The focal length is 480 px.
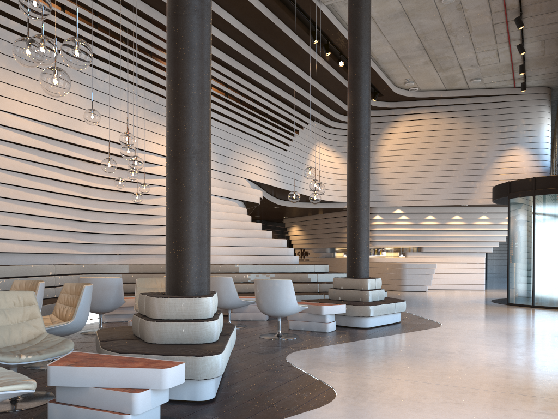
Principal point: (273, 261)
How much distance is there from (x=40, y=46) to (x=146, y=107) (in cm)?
590

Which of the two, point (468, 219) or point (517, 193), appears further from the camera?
point (468, 219)

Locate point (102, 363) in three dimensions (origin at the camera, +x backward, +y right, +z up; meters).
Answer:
(-2.95, -1.05, -0.63)

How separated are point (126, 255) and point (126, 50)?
351 centimetres

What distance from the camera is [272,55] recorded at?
1081 centimetres

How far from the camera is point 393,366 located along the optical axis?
14.9ft

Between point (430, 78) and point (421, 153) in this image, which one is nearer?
point (430, 78)

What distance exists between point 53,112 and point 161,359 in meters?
4.98

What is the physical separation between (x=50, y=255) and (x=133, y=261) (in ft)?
5.20

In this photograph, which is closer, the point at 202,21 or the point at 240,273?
the point at 202,21

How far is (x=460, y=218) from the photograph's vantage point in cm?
1562

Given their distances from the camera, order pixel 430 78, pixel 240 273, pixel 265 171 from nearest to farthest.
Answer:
pixel 240 273
pixel 265 171
pixel 430 78

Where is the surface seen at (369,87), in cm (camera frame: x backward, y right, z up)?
(-781, 156, 282)

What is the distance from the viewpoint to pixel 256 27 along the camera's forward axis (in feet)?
32.4

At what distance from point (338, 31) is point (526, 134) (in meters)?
7.33

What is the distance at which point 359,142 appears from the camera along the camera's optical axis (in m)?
7.75

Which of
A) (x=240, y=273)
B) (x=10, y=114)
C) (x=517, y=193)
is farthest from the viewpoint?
(x=517, y=193)

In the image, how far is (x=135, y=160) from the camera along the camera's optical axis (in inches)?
206

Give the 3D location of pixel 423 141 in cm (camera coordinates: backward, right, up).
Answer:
(-1509, 472, 376)

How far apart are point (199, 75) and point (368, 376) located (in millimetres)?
2889

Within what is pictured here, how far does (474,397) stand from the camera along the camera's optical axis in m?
3.53

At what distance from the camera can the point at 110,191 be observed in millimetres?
8167

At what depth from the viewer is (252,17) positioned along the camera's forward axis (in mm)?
9466
